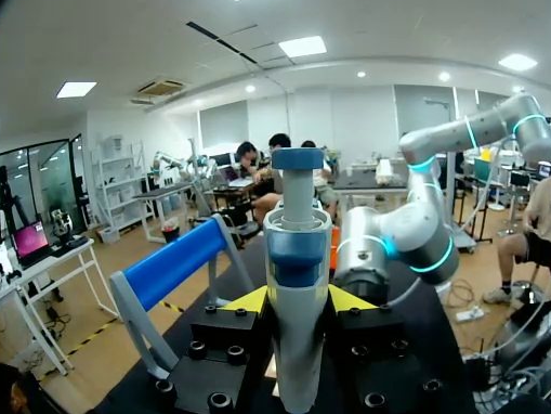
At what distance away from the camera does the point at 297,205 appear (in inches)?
3.33

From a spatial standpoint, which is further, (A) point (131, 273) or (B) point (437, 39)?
(B) point (437, 39)

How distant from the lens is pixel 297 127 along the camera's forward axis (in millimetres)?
5262

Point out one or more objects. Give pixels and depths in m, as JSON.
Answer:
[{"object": "pipette", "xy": [296, 257], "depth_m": 0.080}]

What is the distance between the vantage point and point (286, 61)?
10.811 feet

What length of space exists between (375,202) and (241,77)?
320.4 centimetres

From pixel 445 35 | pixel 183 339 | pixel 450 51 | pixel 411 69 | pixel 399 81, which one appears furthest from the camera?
pixel 399 81

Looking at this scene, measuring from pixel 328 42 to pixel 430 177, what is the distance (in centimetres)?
309.6

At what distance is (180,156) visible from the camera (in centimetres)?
564.7

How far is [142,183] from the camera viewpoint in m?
4.562

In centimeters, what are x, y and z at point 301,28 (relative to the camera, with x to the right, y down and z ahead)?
(26.2, -216.9, 217.4)

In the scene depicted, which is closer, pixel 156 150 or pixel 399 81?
pixel 399 81

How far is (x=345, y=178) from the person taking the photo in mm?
2389

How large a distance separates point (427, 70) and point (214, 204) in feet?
14.547

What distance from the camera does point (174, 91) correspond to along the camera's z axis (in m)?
3.824

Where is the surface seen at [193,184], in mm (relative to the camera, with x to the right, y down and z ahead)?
(-1126, -296, 2994)

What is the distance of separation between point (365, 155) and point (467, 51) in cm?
338.0

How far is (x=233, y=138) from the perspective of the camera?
19.021 ft
